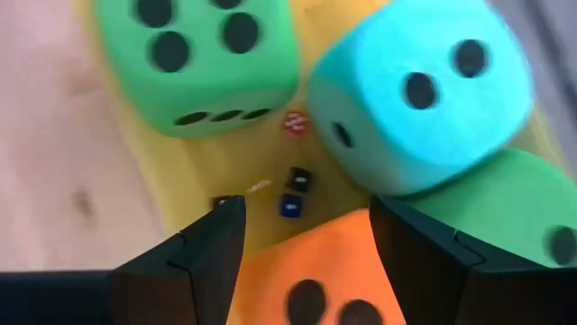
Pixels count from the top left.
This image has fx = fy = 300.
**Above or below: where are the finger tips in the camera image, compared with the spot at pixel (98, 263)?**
above

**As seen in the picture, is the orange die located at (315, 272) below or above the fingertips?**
below

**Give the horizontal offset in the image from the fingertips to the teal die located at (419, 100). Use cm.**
right by 4.5 cm

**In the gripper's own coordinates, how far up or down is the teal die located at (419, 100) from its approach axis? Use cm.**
up by 3.7 cm

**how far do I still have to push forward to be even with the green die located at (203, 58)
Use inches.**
approx. 1.0 in

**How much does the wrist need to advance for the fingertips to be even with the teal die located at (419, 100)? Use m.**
approx. 0.029 m

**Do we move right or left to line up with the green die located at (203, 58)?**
left

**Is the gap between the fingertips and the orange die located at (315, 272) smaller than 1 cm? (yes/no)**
no

